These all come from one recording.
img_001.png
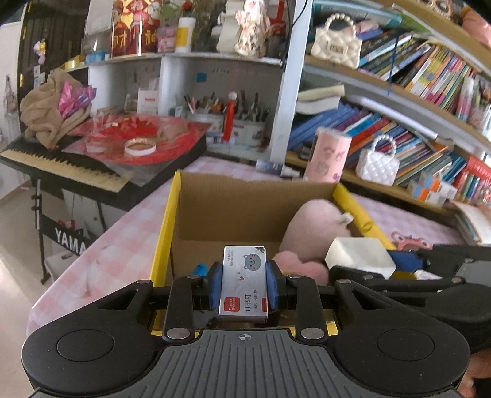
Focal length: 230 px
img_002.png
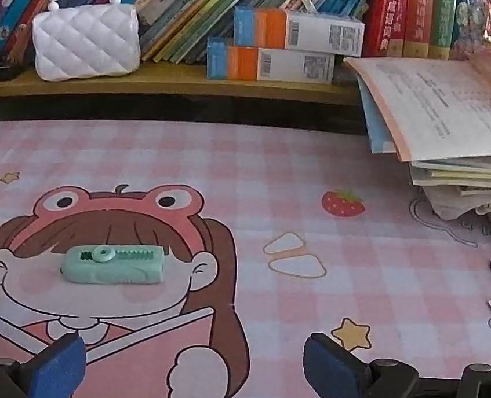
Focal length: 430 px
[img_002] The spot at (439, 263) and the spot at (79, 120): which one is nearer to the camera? the spot at (439, 263)
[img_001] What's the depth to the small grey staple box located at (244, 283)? around 120 mm
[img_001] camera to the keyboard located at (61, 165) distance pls around 475 mm
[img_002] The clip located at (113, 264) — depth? around 262 mm
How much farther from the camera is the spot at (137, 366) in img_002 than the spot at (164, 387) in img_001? 180 mm
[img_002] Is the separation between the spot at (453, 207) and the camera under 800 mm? yes
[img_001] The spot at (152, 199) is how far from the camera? around 423 mm
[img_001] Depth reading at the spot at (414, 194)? around 566 mm
